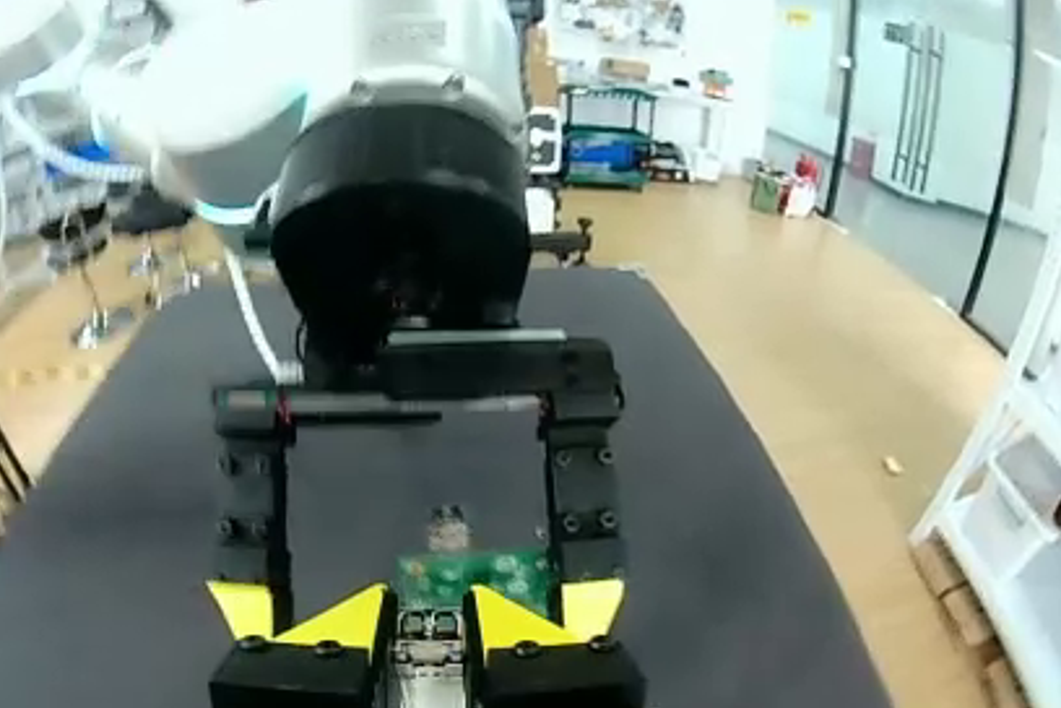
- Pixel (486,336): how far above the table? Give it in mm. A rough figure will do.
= 216
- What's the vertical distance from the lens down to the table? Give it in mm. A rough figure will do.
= 303
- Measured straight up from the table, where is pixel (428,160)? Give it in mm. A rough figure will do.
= 275
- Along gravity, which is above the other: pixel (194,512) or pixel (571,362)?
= pixel (571,362)
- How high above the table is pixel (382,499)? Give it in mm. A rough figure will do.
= 0
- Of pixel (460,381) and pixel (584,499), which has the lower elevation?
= pixel (584,499)
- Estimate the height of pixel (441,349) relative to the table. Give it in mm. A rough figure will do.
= 214
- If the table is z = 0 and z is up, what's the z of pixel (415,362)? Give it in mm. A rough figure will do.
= 211
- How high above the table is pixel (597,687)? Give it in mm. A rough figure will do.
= 223
